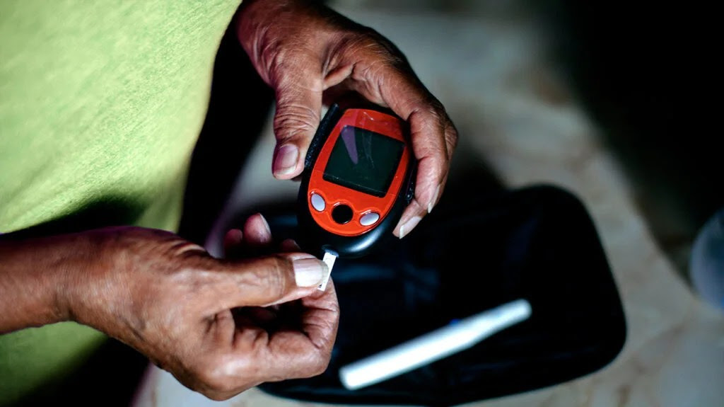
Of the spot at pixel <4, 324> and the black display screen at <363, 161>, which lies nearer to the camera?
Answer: the spot at pixel <4, 324>
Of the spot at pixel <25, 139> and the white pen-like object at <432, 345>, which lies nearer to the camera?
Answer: the spot at pixel <25, 139>
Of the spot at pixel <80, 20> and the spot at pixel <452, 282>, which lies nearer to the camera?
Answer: the spot at pixel <80, 20>
